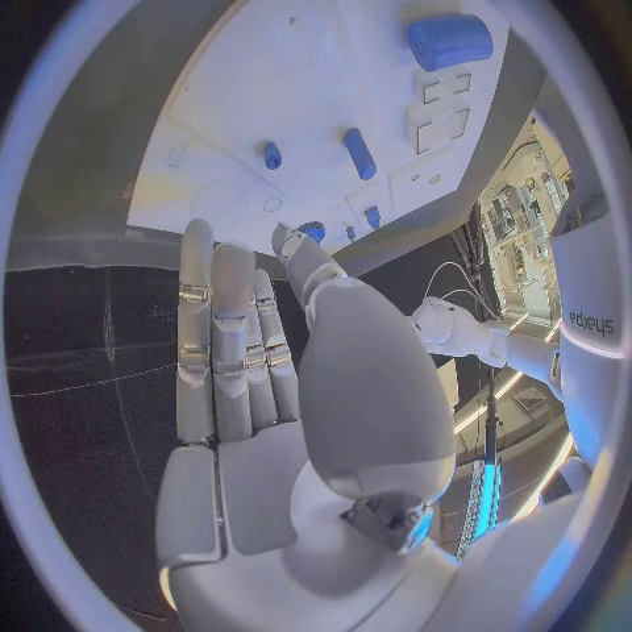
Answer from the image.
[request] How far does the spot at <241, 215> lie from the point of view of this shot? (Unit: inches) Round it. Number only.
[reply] 8
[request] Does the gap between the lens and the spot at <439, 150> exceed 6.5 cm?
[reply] Yep.
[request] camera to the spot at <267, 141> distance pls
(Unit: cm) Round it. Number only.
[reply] 12
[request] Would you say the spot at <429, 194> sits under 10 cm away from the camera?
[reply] Nope.
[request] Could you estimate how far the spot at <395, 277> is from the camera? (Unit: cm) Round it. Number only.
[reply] 79
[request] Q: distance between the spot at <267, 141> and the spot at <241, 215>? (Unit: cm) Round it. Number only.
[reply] 9
